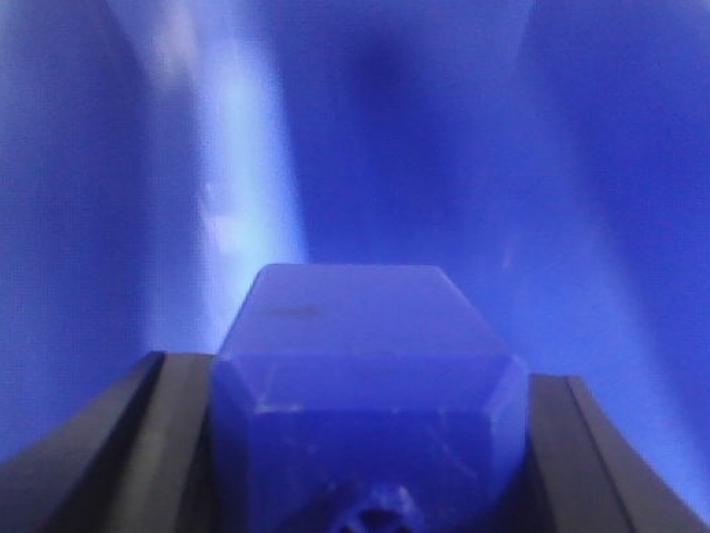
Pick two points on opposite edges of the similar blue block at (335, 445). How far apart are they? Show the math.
Physical span ≈ 4.0 cm
Edges: (214, 445), (522, 445)
Span in the image = 522 - 214 = 308 px
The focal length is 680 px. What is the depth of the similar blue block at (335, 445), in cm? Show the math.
Depth = focal length × physical span / span in the image = 680 × 4.0 / 308 = 8.8 cm
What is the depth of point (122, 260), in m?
0.387
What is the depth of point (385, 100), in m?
0.455
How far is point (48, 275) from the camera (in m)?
0.315
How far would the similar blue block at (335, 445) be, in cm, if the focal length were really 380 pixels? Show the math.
Depth = focal length × physical span / span in the image = 380 × 4.0 / 308 = 4.9 cm
